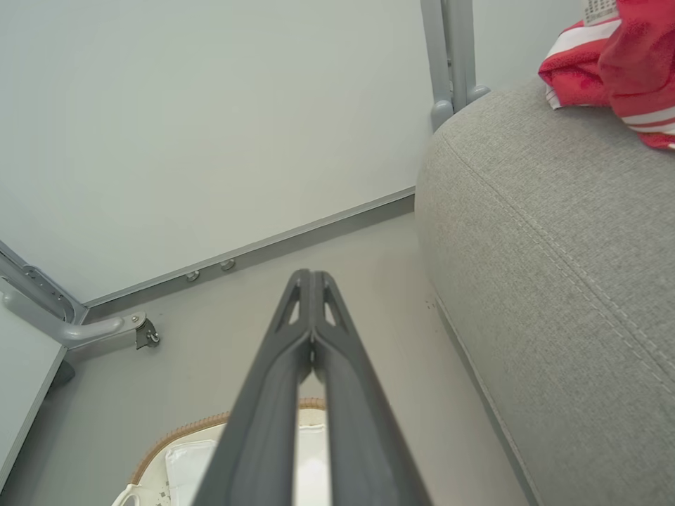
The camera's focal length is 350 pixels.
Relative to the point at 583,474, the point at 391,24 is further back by 33.1 centimetres.
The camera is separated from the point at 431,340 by 55.2 centimetres.
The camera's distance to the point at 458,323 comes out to 38.6 centimetres.
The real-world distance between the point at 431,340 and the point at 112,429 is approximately 59.9 centimetres.
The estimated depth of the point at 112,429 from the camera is 59.7 centimetres.
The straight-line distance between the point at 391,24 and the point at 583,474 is 58.5 centimetres.
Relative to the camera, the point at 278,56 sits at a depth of 53.5 centimetres.
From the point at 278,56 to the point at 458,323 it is 47.2 centimetres.
